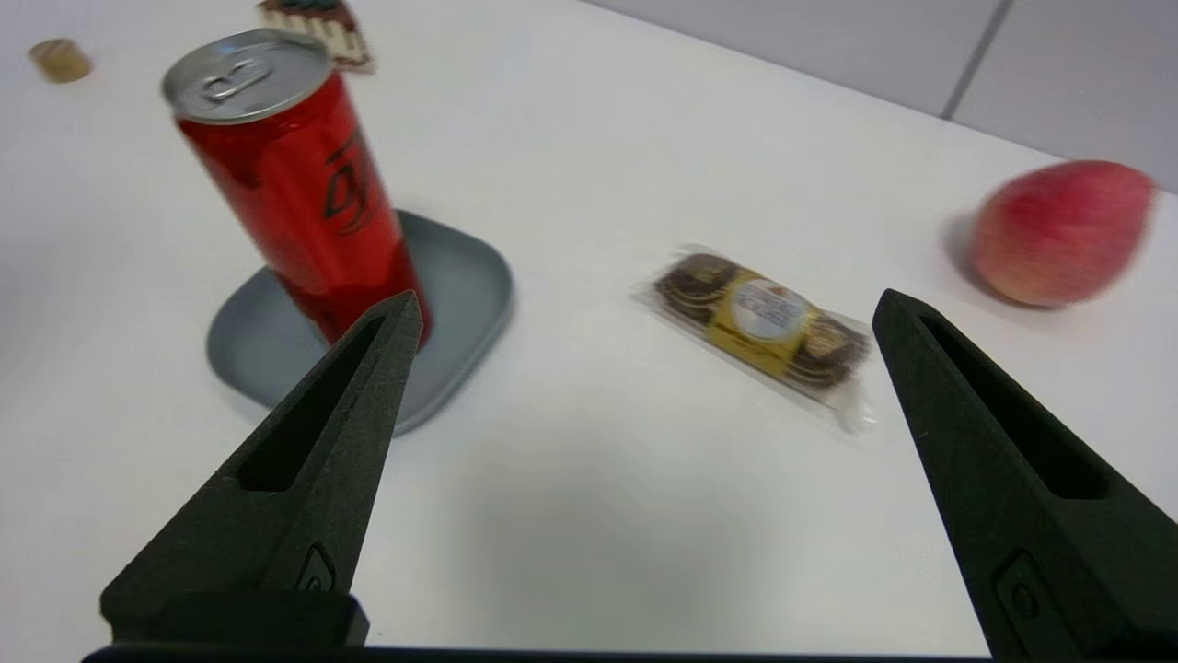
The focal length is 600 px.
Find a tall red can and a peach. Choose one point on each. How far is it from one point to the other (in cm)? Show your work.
Tall red can: at (293, 185), depth ≈ 20.4 cm
Peach: at (1058, 230), depth ≈ 29.1 cm
Offset across the image ≈ 33.2 cm
Depth offset = 29.1 - 20.4 = 8.7 cm
Distance = √(offset across the image² + depth offset²) = √(33.2² + 8.7²) = 34.3 cm
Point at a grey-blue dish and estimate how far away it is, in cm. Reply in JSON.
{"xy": [460, 286], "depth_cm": 33.7}
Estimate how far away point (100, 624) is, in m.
0.233
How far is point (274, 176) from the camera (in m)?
0.199
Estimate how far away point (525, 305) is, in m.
0.336
